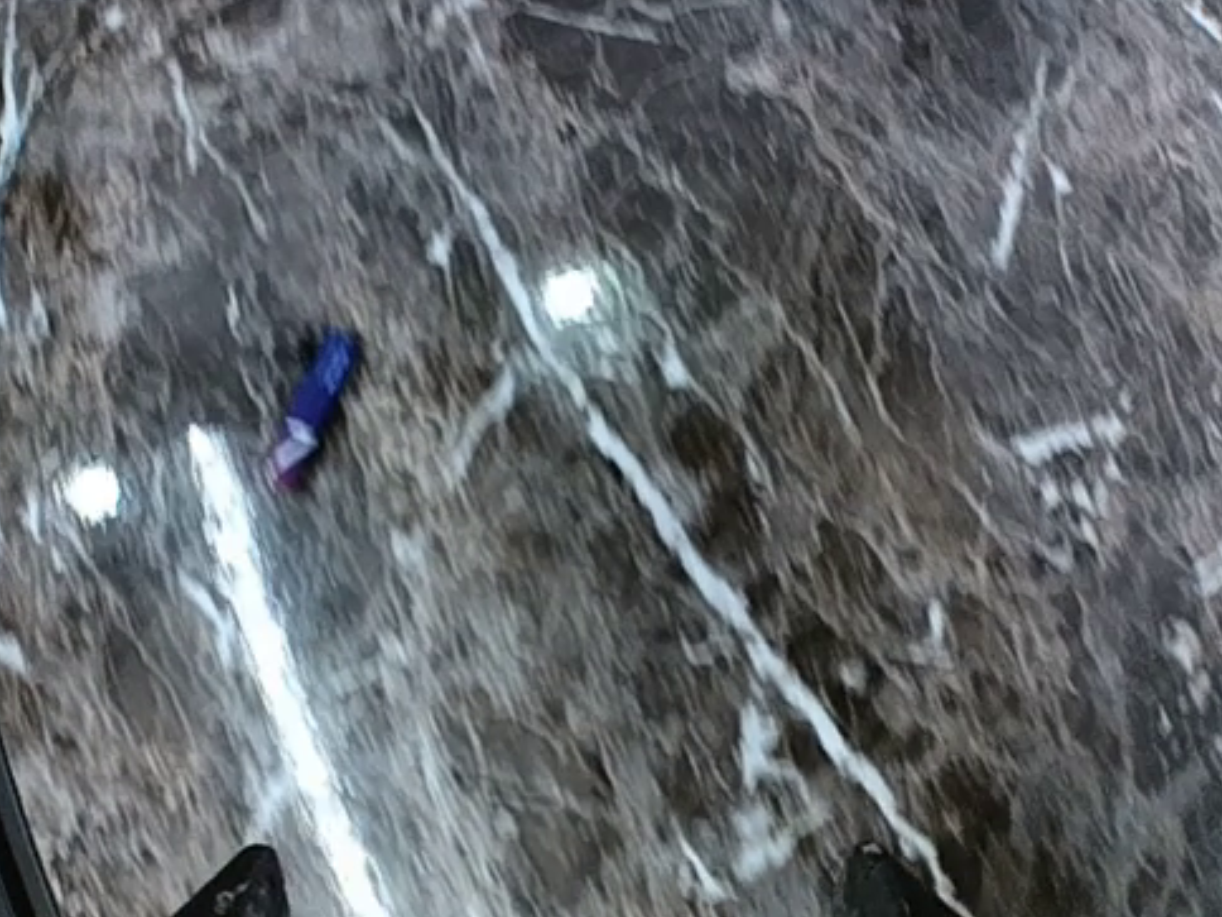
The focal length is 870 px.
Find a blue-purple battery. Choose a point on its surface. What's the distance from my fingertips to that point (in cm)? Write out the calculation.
Where the fingertips would meet: at (560, 894), depth ≈ 9.4 cm
Blue-purple battery: at (314, 402), depth ≈ 21.7 cm
Forward = object depth - fingertip depth = 21.7 - 9.4 = 12.3 cm
Right of the fingertips ≈ -6.3 cm
Down from the fingertips ≈ -6.5 cm
Straight-line distance = sqrt(forward^2 + right^2 + down^2) = sqrt(12.3^2 + (-6.3)^2 + (-6.5)^2) = 15.3 cm
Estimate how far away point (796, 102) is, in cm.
23.5
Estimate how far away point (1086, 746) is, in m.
0.195
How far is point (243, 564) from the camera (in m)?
0.216
